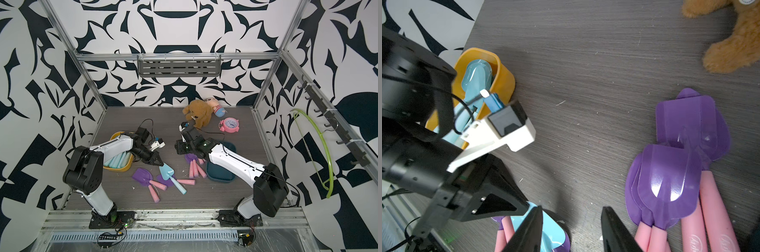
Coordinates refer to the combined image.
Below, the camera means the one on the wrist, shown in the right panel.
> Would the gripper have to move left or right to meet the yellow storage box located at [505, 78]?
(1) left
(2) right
(1)
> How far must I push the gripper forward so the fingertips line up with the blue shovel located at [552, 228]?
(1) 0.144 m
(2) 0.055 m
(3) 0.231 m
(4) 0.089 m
(4)
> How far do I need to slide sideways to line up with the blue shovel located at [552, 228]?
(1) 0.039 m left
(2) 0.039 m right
(1)
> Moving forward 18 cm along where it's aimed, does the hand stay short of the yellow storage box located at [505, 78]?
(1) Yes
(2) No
(1)
